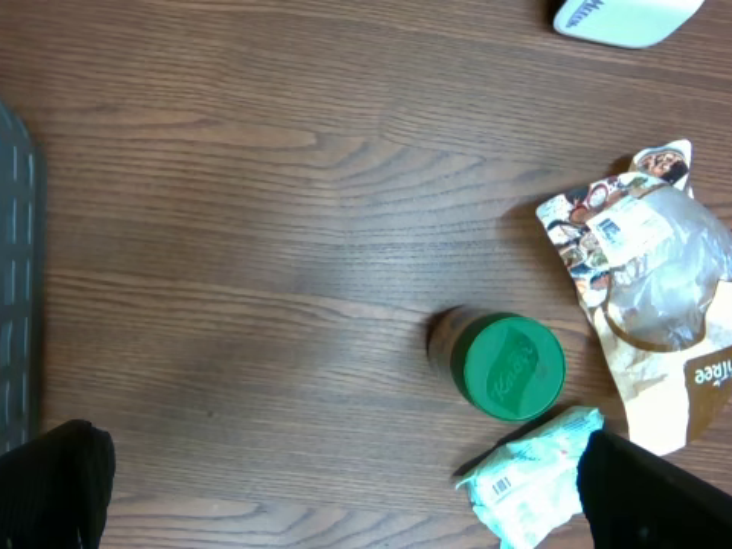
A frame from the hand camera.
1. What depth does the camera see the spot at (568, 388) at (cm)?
40.2 cm
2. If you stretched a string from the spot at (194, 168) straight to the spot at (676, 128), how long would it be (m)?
0.383 m
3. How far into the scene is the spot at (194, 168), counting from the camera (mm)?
359 mm
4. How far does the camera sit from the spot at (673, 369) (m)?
0.354 m
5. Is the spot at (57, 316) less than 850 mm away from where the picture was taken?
yes
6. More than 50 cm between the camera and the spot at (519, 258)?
no
